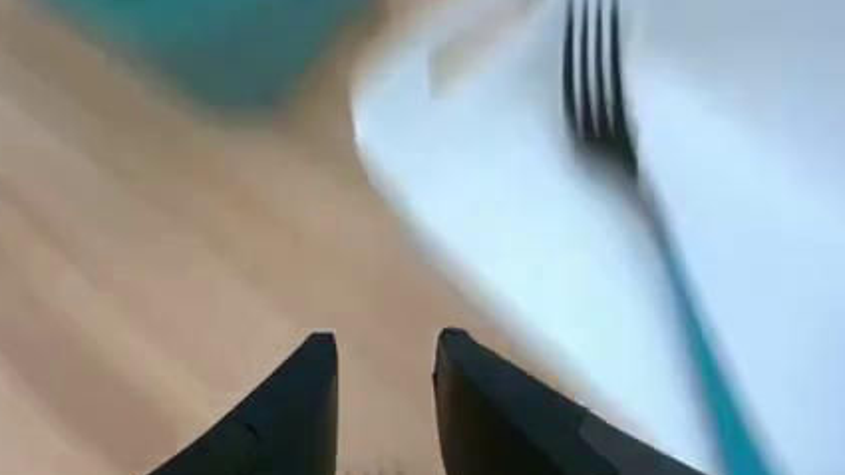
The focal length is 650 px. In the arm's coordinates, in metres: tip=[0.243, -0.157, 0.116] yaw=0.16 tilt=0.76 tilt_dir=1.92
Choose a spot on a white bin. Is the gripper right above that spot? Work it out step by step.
White bin: at (834, 120)
Going straight down, the gripper lands at: (423, 429)
Offset right in the image ~ 0.141 m
Offset up in the image ~ 0.093 m
Image right, in the arm's axes = (cos(yaw), sin(yaw)) = (cos(0.16), sin(0.16)) = (0.987, 0.159)
Image up, in the arm's axes = (-sin(yaw), cos(yaw)) = (-0.159, 0.987)
Move = offset right * image right + offset up * image up = 0.141 * (0.987, 0.159) + 0.093 * (-0.159, 0.987) = (0.124, 0.114) m
New position = tip + move = (0.243, -0.157) + (0.124, 0.114) = (0.367, -0.043) m
Length of the move = sqrt(0.124**2 + 0.114**2) = 0.168 m
Lined up (within 0.02 m)? 0.168 >= 0.02, so no
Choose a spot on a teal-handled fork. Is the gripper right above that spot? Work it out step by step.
Teal-handled fork: at (631, 161)
Going straight down, the gripper lands at: (423, 429)
Offset right in the image ~ 0.082 m
Offset up in the image ~ 0.094 m
Image right, in the arm's axes = (cos(yaw), sin(yaw)) = (cos(0.16), sin(0.16)) = (0.987, 0.159)
Image up, in the arm's axes = (-sin(yaw), cos(yaw)) = (-0.159, 0.987)
Move = offset right * image right + offset up * image up = 0.082 * (0.987, 0.159) + 0.094 * (-0.159, 0.987) = (0.066, 0.106) m
New position = tip + move = (0.243, -0.157) + (0.066, 0.106) = (0.309, -0.051) m
Length of the move = sqrt(0.066**2 + 0.106**2) = 0.125 m
Lined up (within 0.02 m)? 0.125 >= 0.02, so no
